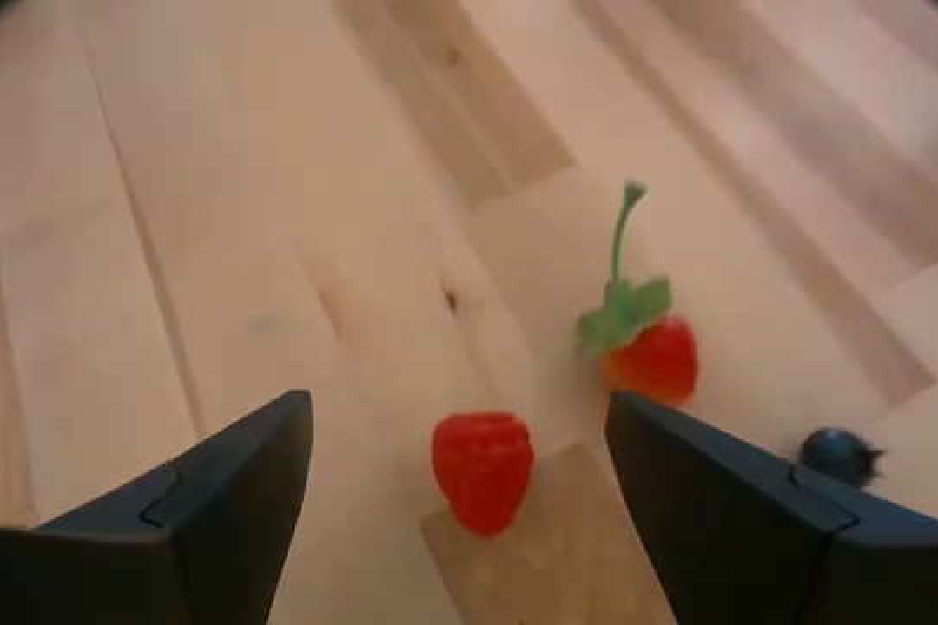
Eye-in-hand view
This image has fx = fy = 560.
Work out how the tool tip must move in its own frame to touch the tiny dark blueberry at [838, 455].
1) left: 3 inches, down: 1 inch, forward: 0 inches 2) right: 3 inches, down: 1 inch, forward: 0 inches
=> 2
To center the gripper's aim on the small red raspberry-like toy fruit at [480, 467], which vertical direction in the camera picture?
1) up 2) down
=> 2
